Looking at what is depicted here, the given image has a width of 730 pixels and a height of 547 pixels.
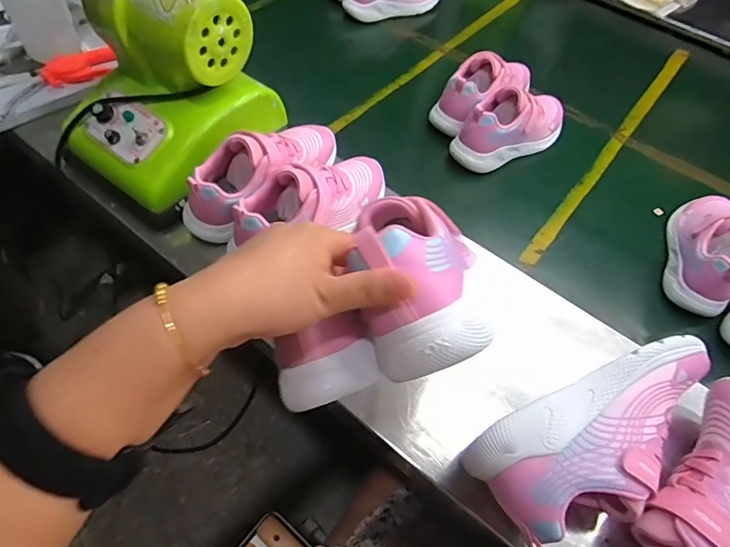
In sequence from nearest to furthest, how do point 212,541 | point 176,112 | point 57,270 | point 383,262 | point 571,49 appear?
point 383,262
point 176,112
point 212,541
point 571,49
point 57,270

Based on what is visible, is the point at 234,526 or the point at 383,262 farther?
the point at 234,526

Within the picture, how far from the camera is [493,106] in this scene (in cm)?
70.1

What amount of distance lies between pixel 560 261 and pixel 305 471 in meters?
0.766

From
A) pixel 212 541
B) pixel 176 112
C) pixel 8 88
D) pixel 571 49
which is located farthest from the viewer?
pixel 571 49

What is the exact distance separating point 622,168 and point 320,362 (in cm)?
66.1

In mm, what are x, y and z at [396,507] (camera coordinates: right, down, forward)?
(37, 271, 547)

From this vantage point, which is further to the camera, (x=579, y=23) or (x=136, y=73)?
(x=579, y=23)

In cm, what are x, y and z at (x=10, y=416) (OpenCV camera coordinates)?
(-15.4, 6.2, 20.5)

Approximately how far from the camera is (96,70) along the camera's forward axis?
678mm

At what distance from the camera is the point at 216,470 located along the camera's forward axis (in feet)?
3.531

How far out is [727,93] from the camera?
1.049 m

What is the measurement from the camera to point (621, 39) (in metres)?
1.013

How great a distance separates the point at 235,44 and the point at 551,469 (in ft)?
1.738

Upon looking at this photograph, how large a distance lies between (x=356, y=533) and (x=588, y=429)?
28.6 cm

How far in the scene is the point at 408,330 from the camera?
0.864ft

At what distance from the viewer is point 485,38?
1.153 metres

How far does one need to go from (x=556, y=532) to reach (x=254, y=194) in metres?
0.417

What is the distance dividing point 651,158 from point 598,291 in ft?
1.050

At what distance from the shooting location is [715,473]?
0.389 m

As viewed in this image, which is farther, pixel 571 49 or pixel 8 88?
pixel 571 49

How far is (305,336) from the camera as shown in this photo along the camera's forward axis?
0.292 meters

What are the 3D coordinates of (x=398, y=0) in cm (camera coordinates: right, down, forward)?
(6.3, -51.9, 89.8)
